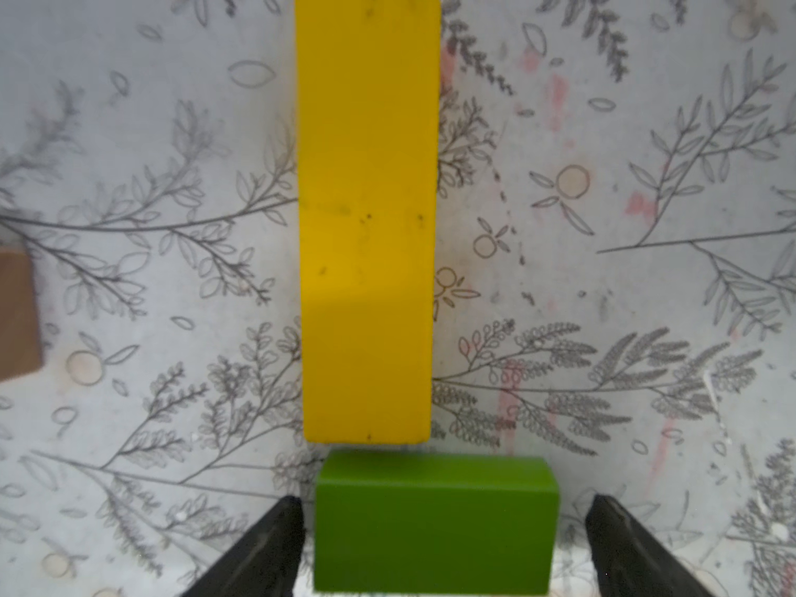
1. Which horizontal and vertical shift centers the end effector on the yellow block located at (x=368, y=44) in centimetres? Use signs: + is right and down.
[-1.6, -10.1]
2. how far is the green block located at (x=425, y=523) off the gripper centerline, left or right in centimetres? Use signs: + is right.
-0.6
3. fingertips to the yellow block located at (x=368, y=44), forward component along the tool axis only in centimetres?
2.4
4. how far away is the green block located at (x=425, y=523) from the camera in this shot
[centimetres]
8.5
